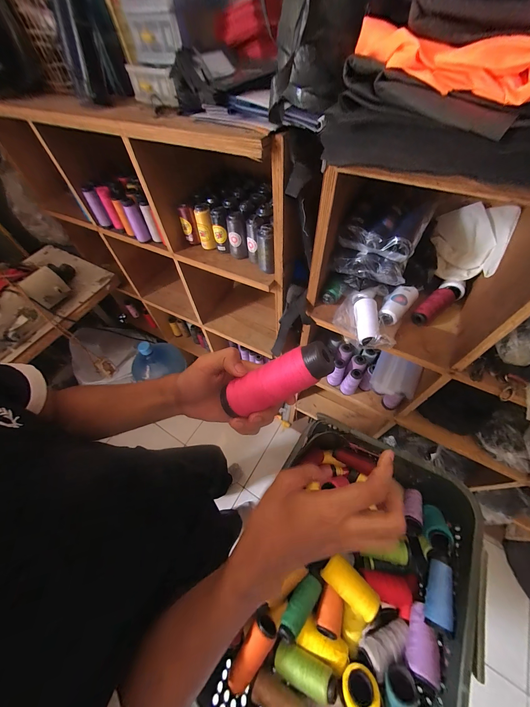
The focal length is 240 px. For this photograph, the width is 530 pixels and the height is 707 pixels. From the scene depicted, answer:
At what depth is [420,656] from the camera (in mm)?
431

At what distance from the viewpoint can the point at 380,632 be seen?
474mm

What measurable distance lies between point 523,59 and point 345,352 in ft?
1.985

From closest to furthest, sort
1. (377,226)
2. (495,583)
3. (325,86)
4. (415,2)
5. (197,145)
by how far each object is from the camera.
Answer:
(415,2) → (325,86) → (197,145) → (377,226) → (495,583)

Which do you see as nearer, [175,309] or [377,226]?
[377,226]

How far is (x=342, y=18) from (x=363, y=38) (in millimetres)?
59

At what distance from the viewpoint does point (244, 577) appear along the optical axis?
20.7 cm

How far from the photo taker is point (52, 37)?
50.6 cm

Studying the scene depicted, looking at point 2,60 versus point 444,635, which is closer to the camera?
point 444,635

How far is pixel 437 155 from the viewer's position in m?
0.269

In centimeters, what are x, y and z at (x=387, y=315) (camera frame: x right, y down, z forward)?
(27.5, -8.6, 54.8)

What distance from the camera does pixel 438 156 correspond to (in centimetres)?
26.8

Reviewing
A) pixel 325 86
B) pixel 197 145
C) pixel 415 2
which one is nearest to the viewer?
pixel 415 2

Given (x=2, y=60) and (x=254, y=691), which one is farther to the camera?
(x=2, y=60)

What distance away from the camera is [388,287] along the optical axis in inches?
23.33

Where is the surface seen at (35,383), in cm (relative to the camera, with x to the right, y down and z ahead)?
(-28.7, 3.8, 30.6)

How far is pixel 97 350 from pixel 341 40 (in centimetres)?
144.5

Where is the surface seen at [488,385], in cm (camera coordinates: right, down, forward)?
(44.4, 6.3, 48.6)

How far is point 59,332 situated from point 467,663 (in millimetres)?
1385

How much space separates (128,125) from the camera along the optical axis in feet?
1.514

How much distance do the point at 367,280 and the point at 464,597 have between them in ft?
2.091

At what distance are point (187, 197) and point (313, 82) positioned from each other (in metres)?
0.405

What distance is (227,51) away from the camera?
437mm
